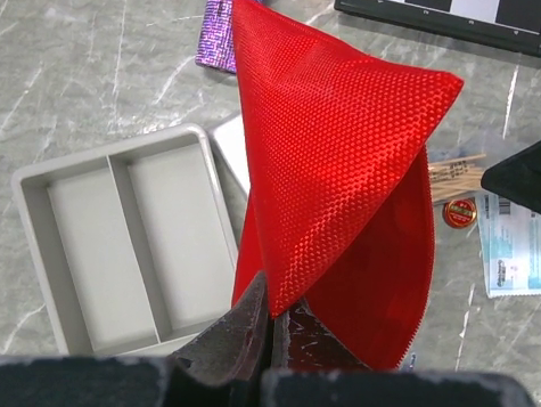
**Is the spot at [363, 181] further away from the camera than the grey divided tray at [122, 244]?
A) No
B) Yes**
A)

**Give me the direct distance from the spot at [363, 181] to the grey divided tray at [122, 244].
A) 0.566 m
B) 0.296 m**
B)

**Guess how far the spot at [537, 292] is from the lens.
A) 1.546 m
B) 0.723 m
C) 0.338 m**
C)

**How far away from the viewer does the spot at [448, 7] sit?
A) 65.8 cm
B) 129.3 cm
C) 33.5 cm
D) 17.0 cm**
C)

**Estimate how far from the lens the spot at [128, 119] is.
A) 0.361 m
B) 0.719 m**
A)

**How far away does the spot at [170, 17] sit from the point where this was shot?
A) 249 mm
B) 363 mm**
B)

